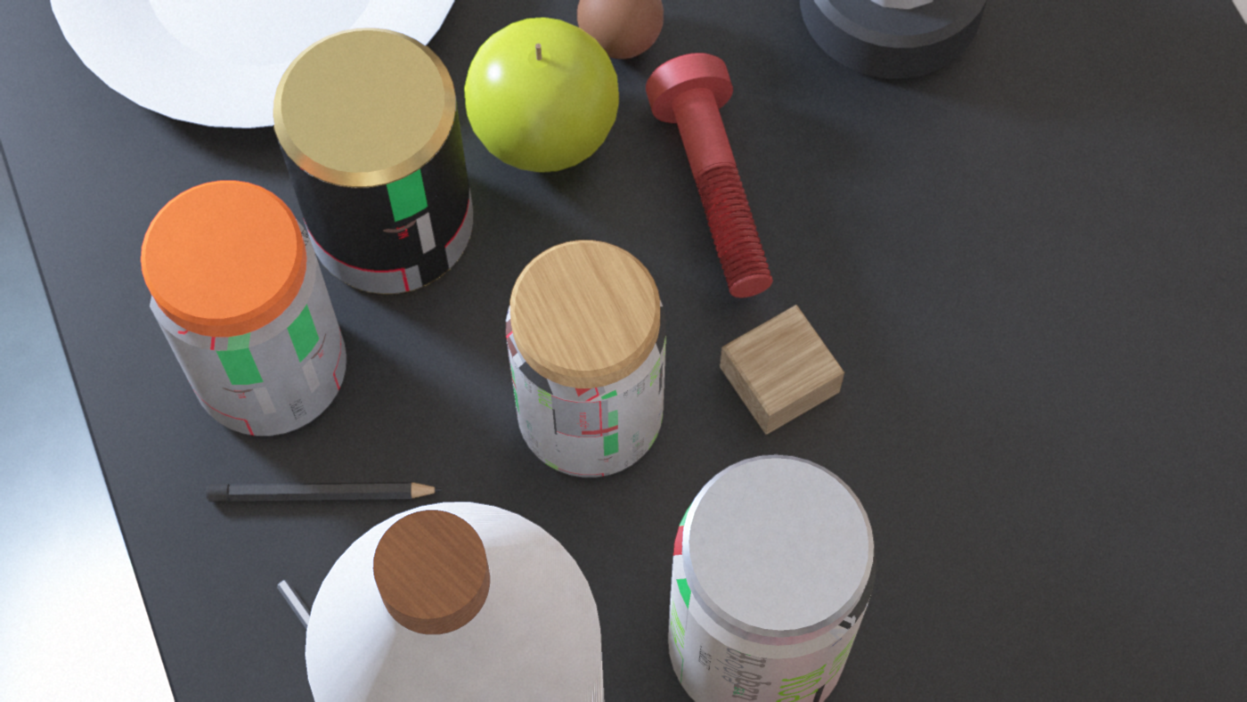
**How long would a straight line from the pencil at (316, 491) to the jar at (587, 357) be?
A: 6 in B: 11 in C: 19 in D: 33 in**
A

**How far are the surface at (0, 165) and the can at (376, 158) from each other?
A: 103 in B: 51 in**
B

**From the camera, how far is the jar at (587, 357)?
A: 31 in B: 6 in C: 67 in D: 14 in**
A

